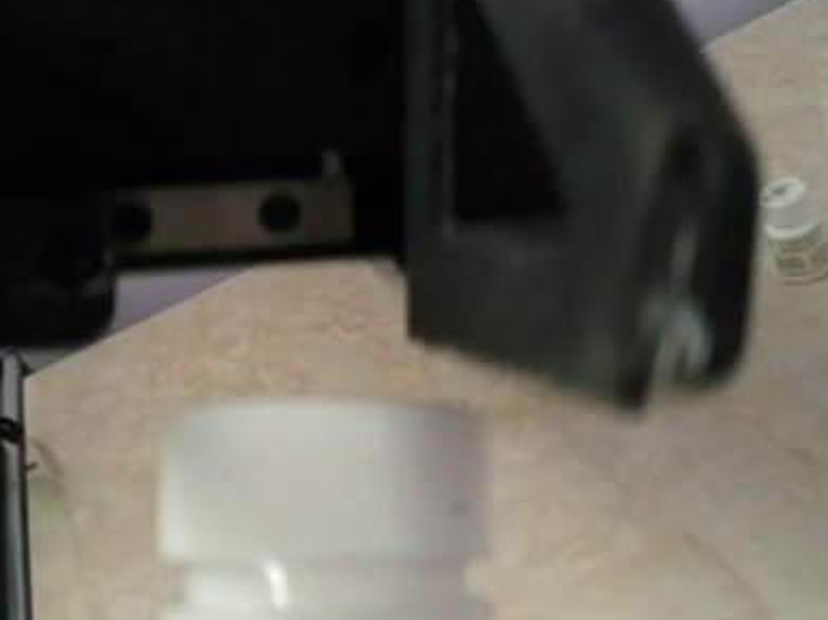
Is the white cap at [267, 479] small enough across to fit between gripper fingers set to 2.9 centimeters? yes
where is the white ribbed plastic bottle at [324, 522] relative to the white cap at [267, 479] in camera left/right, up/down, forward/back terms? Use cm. right by 0.4 centimeters, down by 0.3 centimeters, back by 0.2 centimeters
